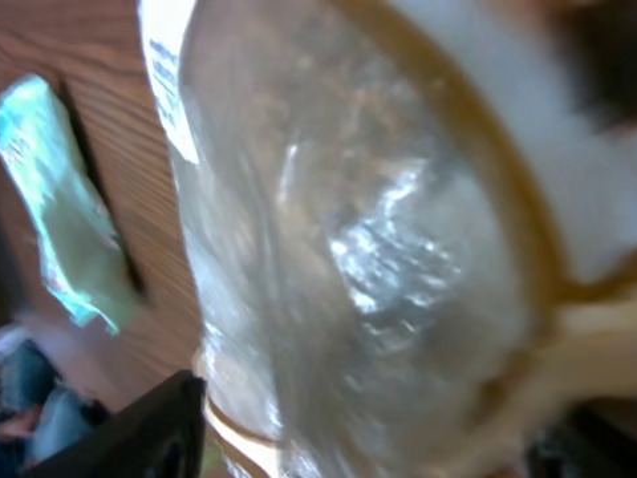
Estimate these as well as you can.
Is the teal packet at (81, 258) right of the gripper or left of it?
Answer: left
Along the approach vector, what's the offset from the TCP to the teal packet at (81, 258) (mm)?
Answer: 114
